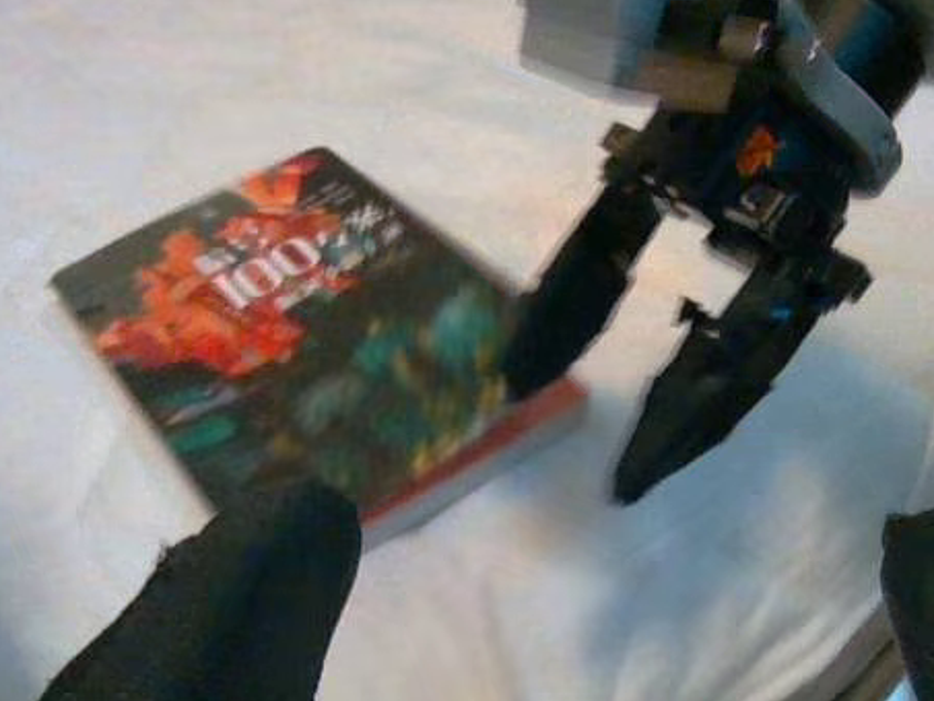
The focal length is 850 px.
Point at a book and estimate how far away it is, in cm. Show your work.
Position in the image: (312, 341)
Endpoints: (167, 449), (460, 246)
Span in pixels = √((460 - 167)² + (449 - 246)²) = 356 px
Real span ≈ 14.7 cm
Distance from the camera = focal length × real span / span in pixels = 850 × 14.7 / 356 = 35.1 cm
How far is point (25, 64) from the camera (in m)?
0.515
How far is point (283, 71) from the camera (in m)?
0.509
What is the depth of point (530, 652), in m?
0.297
